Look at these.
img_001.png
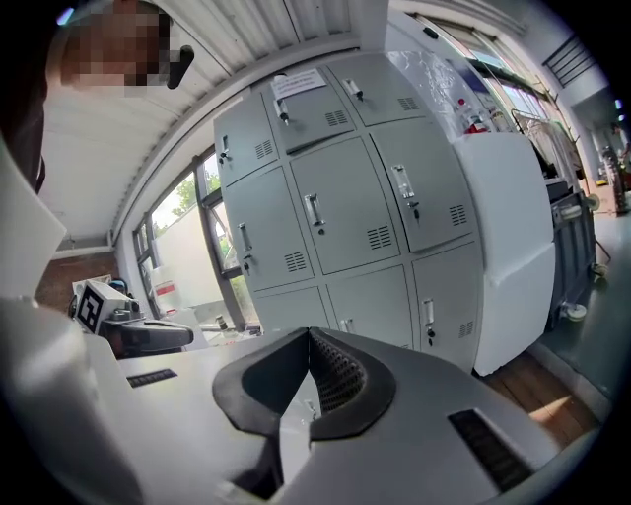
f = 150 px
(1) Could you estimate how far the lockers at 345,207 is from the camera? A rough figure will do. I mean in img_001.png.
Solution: 453 millimeters
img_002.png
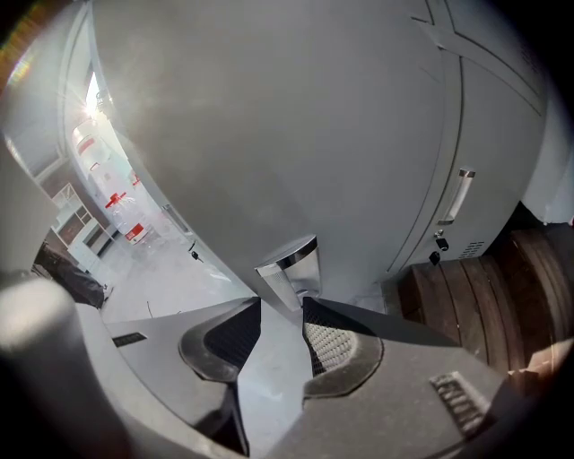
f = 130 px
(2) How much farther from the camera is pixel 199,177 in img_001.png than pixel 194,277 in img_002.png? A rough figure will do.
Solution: 998 millimeters
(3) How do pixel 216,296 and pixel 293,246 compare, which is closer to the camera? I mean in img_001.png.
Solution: pixel 293,246
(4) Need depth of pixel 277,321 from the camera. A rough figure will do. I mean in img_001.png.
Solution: 554 millimeters
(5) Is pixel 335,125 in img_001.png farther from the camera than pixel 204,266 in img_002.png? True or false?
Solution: false
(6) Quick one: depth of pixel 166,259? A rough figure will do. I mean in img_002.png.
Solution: 654 millimeters
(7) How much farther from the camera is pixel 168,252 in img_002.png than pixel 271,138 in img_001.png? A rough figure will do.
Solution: 235 millimeters
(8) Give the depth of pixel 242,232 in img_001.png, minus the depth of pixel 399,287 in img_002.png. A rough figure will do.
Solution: 219 millimeters
